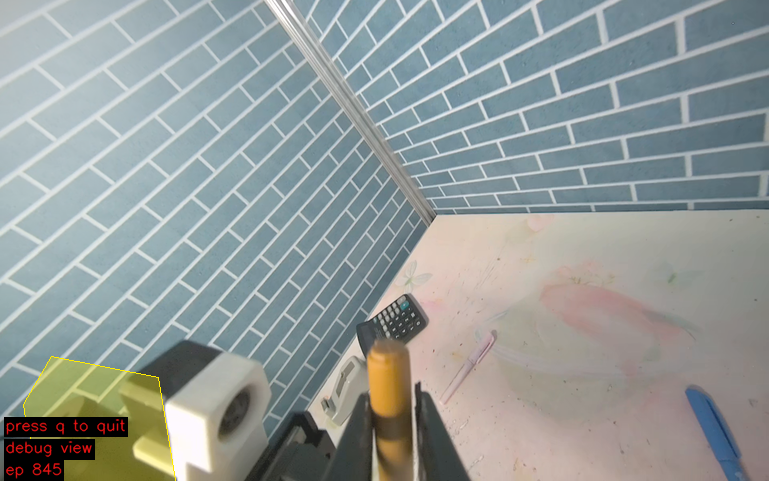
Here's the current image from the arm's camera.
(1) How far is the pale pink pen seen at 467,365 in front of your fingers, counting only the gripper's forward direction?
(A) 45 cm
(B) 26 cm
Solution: (B)
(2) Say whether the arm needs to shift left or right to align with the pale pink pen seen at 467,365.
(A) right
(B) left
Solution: (A)
